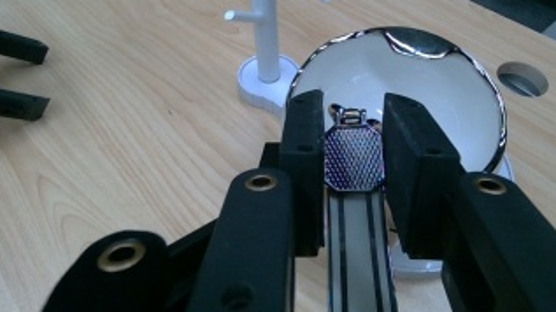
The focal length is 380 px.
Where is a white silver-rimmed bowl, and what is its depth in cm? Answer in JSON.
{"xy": [362, 72], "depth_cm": 27.6}
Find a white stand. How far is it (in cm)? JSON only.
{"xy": [267, 72], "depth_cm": 34.0}
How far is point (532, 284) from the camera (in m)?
0.049
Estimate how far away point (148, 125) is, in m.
0.330
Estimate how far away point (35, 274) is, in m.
0.249
